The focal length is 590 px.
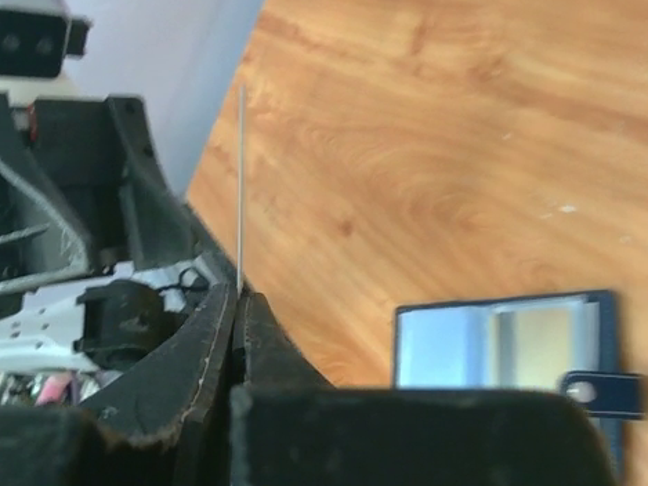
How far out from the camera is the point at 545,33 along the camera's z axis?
15.65 inches

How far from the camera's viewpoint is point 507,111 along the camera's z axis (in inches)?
16.06

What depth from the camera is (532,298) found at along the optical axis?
1.169 ft

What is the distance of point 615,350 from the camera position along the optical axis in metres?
0.317

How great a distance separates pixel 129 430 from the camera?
1.58 inches

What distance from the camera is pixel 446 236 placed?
1.398ft

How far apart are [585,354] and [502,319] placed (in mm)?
54

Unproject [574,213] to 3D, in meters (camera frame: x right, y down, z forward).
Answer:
(0.142, -0.017, 0.355)

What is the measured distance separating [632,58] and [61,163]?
31.9cm

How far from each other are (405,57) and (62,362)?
409 millimetres

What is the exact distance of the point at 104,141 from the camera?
0.309 meters

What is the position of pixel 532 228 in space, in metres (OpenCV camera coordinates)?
(0.125, -0.009, 0.374)

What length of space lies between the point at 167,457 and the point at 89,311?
53.6cm

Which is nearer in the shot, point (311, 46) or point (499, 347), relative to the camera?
point (499, 347)

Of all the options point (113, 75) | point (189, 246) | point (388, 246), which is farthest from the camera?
point (113, 75)

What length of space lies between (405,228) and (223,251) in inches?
11.32

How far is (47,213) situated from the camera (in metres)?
0.247

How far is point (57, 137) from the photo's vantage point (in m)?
0.295

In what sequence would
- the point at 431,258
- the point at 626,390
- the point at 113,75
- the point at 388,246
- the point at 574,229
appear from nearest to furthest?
the point at 626,390
the point at 574,229
the point at 431,258
the point at 388,246
the point at 113,75

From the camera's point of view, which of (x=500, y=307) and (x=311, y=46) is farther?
(x=311, y=46)

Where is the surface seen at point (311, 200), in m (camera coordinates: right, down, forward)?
(-0.013, -0.040, 0.563)

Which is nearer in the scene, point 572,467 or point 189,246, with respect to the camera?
point 572,467

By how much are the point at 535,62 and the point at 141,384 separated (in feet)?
1.249
